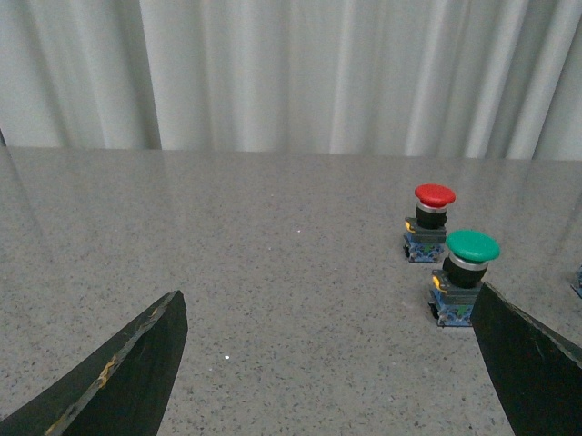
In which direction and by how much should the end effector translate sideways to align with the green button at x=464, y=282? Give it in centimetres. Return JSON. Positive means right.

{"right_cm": 12.4}

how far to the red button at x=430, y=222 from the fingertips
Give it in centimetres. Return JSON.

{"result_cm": 28.8}

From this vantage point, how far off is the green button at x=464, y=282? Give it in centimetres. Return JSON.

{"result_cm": 27.8}

